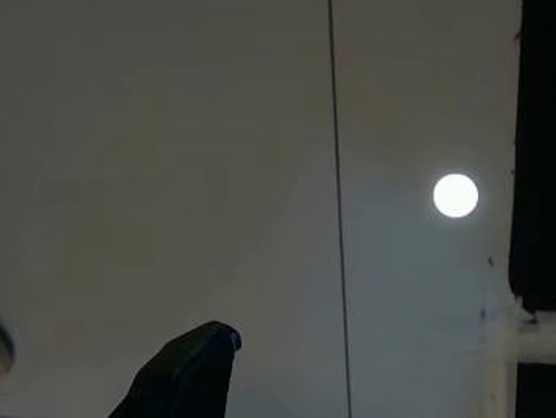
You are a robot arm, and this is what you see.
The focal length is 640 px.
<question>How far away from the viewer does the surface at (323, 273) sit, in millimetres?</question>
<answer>770 millimetres or so.</answer>
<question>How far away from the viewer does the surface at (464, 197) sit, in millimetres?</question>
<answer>684 millimetres or so.</answer>
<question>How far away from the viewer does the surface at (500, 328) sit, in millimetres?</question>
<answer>706 millimetres or so.</answer>
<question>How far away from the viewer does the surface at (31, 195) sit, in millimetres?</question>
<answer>906 millimetres or so.</answer>
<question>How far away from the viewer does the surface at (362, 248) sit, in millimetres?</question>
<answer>742 millimetres or so.</answer>
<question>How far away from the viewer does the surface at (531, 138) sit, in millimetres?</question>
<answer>640 millimetres or so.</answer>
